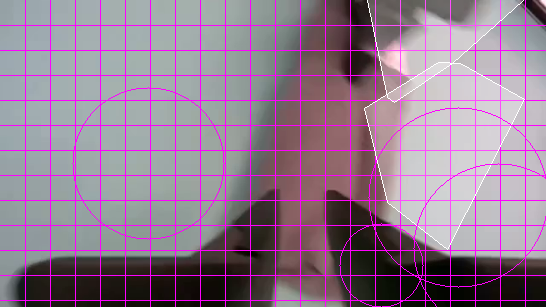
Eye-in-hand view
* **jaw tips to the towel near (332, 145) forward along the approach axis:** 142 mm
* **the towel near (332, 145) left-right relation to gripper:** right
